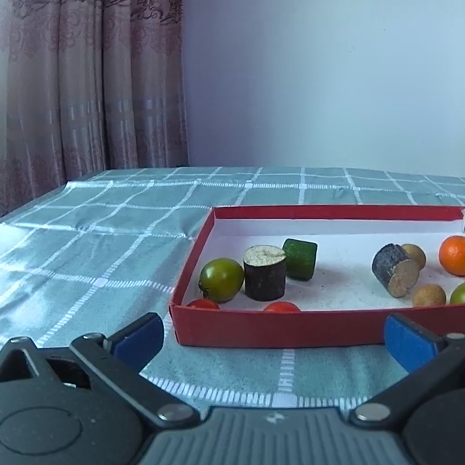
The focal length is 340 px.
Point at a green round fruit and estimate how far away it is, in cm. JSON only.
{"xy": [222, 275], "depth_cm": 24.8}
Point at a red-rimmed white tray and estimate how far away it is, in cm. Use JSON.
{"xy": [338, 293], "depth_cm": 27.0}
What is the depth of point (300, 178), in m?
0.615
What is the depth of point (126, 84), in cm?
95.2
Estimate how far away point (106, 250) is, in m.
0.341
